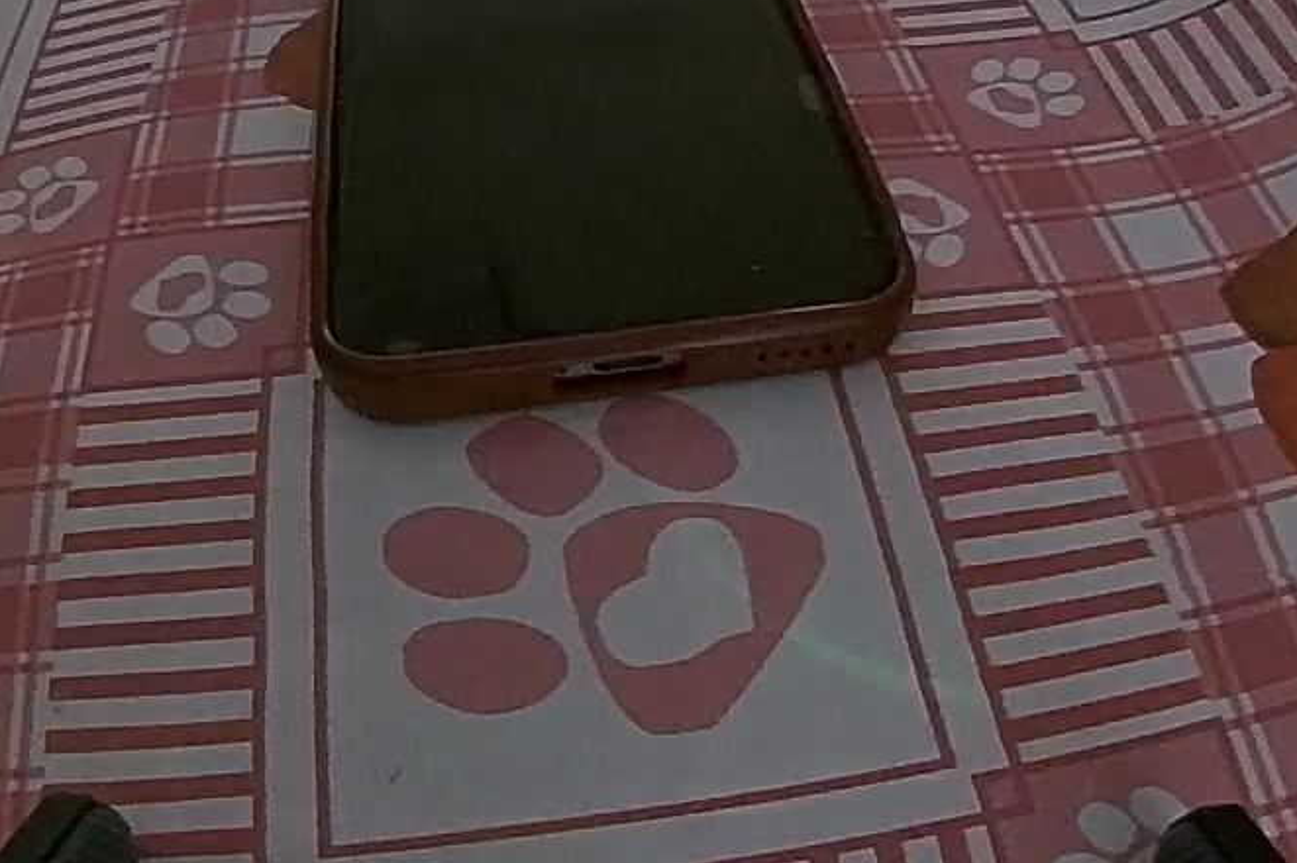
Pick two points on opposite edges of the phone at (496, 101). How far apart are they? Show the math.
Actual span ≈ 7.5 cm
Edges: (314, 125), (828, 59)
Span in the image = √((828 - 314)² + (125 - 59)²) = 518 px
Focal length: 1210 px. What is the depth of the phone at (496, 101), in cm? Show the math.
Depth = focal length × actual span / span in the image = 1210 × 7.5 / 518 = 17.5 cm
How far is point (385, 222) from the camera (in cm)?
15.0
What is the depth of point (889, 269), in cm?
14.5
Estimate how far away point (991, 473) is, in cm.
13.8
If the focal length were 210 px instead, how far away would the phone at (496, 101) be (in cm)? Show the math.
Depth = focal length × actual span / span in the image = 210 × 7.5 / 518 = 3.0 cm
